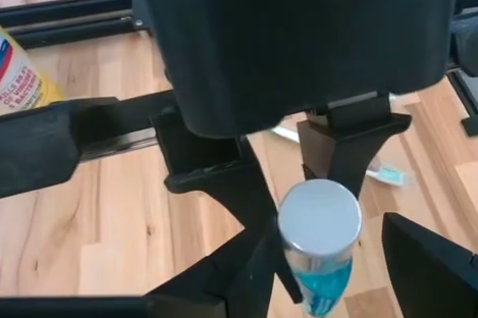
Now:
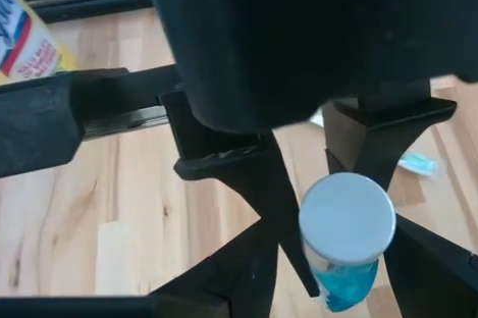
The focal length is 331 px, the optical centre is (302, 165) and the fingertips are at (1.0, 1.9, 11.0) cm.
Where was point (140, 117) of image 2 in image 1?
[129, 140]
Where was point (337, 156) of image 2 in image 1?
[312, 169]
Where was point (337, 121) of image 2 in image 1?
[311, 138]
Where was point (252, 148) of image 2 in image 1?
[233, 162]
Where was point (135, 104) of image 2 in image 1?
[124, 128]
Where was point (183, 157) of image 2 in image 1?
[172, 173]
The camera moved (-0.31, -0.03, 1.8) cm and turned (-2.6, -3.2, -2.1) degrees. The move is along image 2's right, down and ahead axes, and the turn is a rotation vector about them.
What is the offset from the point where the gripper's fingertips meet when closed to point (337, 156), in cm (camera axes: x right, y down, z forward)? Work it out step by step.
In image 1: (312, 169)
Lens distortion: small, but the point shifts too little to triangulate reliably
Depth by eye ≈ 13.0 cm
Right of the camera = (x - centre x) · depth / focal length = (337 - 302) · 13.0 / 331 = 1.4 cm
Down from the camera = (y - centre y) · depth / focal length = (156 - 165) · 13.0 / 331 = -0.4 cm
Offset = (right, down, depth) - fingertips = (1.4, -0.4, 13.0) - (1.0, 1.9, 11.0) = (0.4, -2.3, 2.0) cm
Would the fingertips close on that exact spot? no
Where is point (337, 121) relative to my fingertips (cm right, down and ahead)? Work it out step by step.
In image 1: (311, 138)
Lens distortion: small
With the camera's turn undone = (311, 138) rotated by (2.6, 3.2, 2.1) degrees = (331, 123)
Disparity in x = 331 - 337 = -6 px, too small to triangulate
Depth by eye ≈ 12.4 cm
Right of the camera = (x - centre x) · depth / focal length = (337 - 302) · 12.4 / 331 = 1.3 cm
Down from the camera = (y - centre y) · depth / focal length = (121 - 165) · 12.4 / 331 = -1.6 cm
Offset = (right, down, depth) - fingertips = (1.3, -1.6, 12.4) - (1.0, 1.9, 11.0) = (0.3, -3.5, 1.4) cm
Would the fingertips close on that exact spot? no
